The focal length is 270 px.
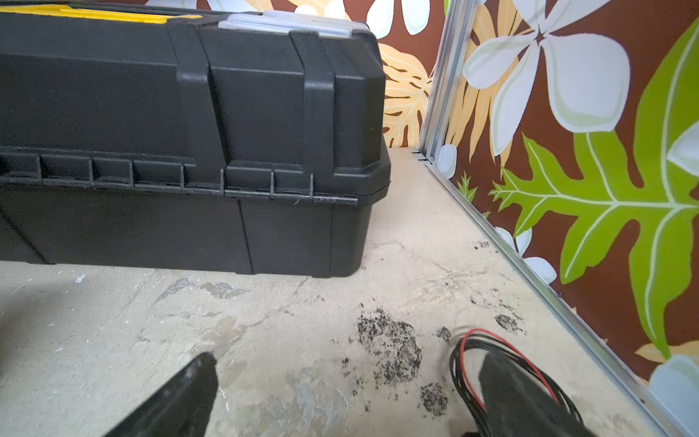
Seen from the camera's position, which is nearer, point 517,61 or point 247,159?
point 247,159

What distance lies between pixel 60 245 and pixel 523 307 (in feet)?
1.349

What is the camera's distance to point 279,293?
0.785 feet

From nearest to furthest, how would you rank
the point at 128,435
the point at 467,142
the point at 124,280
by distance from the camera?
the point at 128,435 < the point at 124,280 < the point at 467,142

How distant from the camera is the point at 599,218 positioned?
0.889 ft

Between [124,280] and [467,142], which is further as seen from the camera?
[467,142]

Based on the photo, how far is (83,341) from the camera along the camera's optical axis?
7.73 inches

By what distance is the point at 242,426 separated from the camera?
6.55 inches

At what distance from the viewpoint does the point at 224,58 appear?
148 millimetres

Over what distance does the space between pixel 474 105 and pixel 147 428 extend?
19.64 inches

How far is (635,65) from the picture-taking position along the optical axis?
0.754ft

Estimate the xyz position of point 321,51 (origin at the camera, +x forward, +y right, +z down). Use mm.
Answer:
(154, -16, -91)

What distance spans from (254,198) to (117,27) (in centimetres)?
11.8

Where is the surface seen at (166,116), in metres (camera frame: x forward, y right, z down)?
(0.161, -0.112, -0.058)

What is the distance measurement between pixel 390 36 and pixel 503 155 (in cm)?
24.9

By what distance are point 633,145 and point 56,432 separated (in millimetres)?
465

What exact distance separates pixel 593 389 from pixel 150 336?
329 mm

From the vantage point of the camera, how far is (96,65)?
0.478ft

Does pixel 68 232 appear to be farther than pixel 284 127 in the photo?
Yes

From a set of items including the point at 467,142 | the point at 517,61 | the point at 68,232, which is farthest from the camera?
the point at 467,142

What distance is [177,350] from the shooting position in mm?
197

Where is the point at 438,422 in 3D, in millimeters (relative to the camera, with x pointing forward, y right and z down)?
(176, 57, 122)

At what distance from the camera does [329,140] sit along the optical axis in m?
0.164
